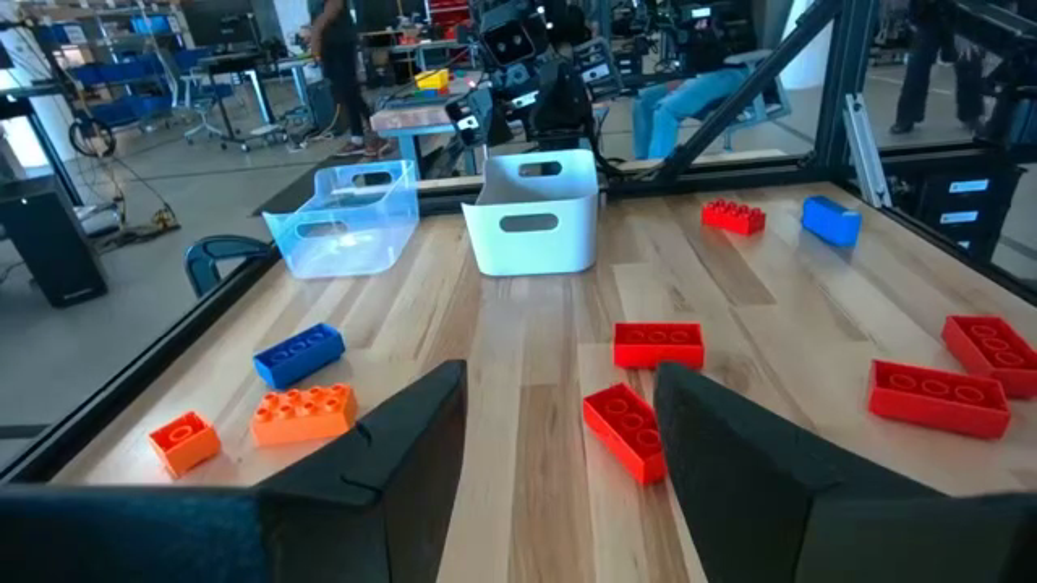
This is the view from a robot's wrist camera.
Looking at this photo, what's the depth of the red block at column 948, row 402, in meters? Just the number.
0.300
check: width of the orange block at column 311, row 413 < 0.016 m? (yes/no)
No
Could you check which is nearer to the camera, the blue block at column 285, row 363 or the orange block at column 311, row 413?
orange block
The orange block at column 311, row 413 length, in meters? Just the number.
0.068
